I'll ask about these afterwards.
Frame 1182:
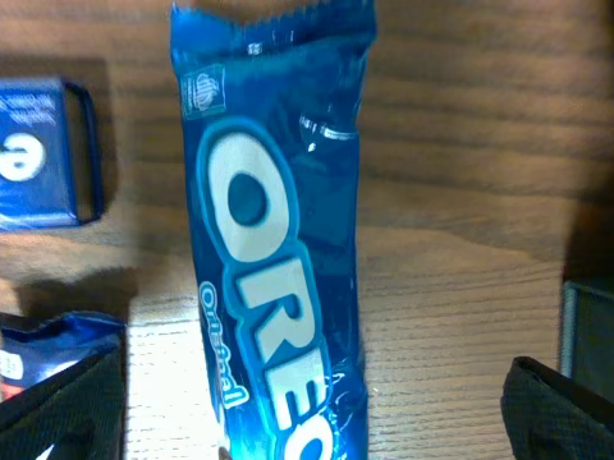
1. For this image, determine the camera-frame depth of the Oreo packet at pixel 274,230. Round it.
Somewhere near 9 cm.
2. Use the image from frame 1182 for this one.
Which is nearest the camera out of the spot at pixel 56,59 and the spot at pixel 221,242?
The nearer one is the spot at pixel 221,242.
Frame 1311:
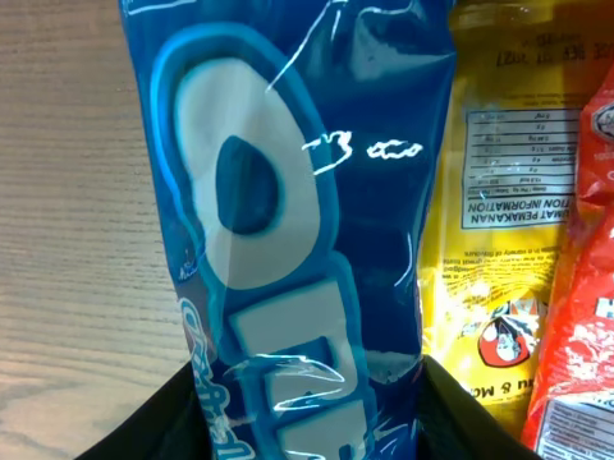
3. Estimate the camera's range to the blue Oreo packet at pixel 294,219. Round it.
Close to 7 cm.
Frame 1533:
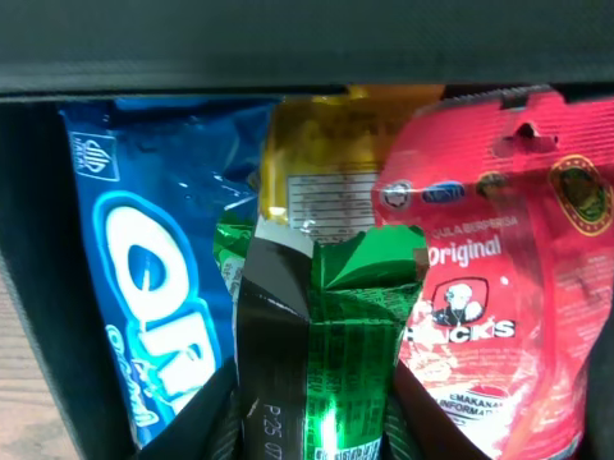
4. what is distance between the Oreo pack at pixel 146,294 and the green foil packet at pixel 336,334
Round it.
Estimated: 6 cm.
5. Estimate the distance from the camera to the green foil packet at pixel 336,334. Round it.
Approximately 7 cm.
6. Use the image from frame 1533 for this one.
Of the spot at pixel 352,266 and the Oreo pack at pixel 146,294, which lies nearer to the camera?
The spot at pixel 352,266, I think.
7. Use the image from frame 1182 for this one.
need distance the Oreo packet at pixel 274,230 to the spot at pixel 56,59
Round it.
It's about 9 cm.
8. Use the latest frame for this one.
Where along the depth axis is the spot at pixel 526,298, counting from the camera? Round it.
It's roughly 13 cm from the lens.
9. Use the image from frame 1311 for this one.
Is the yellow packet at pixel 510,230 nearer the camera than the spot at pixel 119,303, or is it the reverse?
The yellow packet at pixel 510,230 is nearer.
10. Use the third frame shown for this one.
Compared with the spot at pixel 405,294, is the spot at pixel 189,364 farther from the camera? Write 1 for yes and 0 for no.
1
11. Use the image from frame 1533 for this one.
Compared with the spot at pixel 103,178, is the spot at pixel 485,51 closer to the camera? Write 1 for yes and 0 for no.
1
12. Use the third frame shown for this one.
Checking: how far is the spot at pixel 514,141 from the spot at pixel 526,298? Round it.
Roughly 5 cm.
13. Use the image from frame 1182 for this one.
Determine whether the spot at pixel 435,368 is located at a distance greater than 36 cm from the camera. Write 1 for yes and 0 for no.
0
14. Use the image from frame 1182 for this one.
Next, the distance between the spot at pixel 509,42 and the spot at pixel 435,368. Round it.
Roughly 11 cm.
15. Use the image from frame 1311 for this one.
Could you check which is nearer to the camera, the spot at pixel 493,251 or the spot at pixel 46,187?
It looks like the spot at pixel 493,251 is nearer.
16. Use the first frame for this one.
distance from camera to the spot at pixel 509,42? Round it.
Approximately 13 cm.
